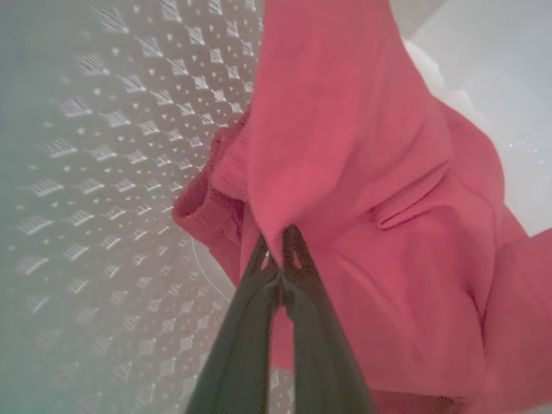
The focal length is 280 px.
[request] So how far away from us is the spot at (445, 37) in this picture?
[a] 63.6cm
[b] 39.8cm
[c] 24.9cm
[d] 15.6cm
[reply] d
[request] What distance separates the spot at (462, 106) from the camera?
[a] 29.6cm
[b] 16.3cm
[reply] b
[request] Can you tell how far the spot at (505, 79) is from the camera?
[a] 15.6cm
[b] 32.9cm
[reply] a
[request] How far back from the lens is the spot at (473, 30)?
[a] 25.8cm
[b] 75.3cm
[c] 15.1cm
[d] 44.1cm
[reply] c
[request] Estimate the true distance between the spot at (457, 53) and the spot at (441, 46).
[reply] 1.1cm.
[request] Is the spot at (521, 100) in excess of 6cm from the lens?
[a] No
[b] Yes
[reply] b
